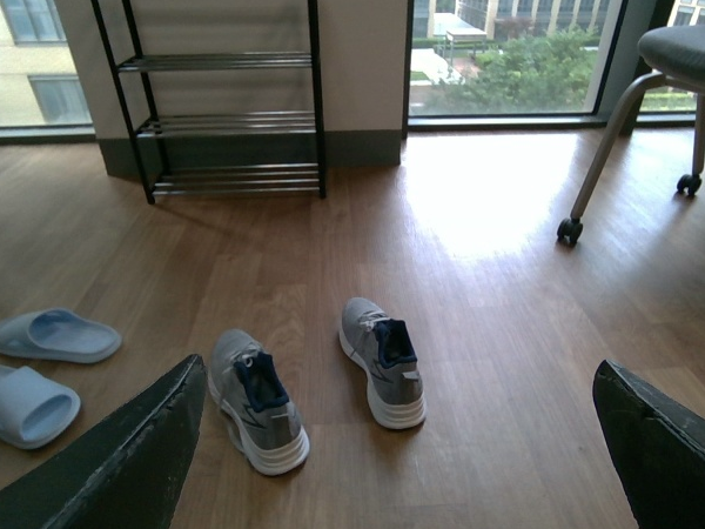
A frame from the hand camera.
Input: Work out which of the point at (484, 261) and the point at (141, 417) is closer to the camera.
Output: point at (141, 417)
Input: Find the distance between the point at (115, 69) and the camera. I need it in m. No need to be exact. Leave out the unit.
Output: 1.23
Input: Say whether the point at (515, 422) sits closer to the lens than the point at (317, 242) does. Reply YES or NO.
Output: YES
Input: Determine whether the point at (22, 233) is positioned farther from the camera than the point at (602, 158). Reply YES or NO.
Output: YES
